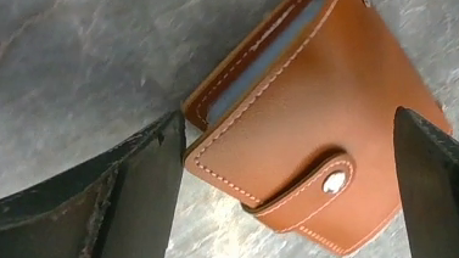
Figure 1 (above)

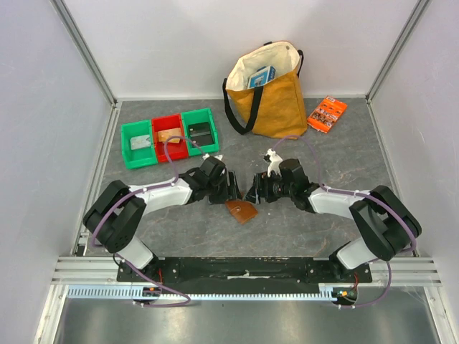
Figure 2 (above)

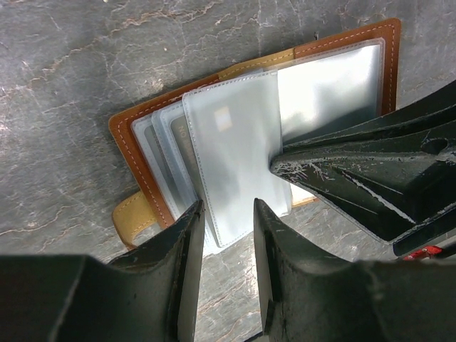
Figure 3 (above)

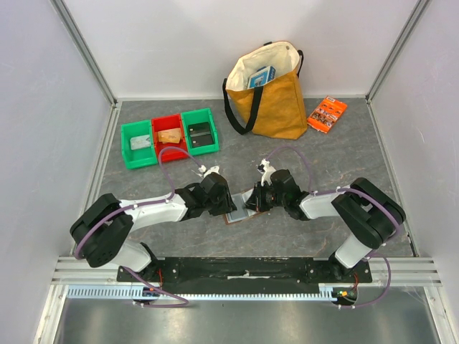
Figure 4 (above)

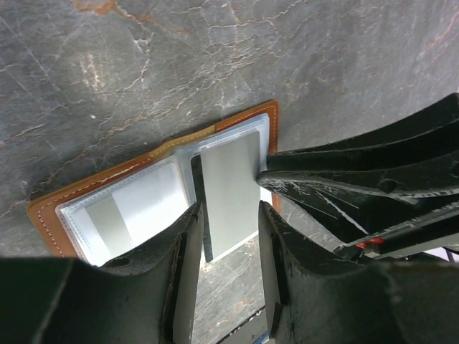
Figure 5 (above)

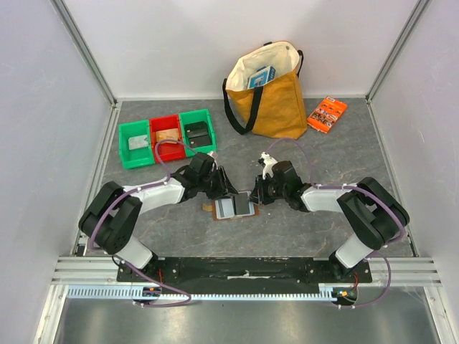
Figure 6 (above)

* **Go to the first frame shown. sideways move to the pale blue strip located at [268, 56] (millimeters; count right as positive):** -6
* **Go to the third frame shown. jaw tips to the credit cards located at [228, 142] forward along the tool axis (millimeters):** 25
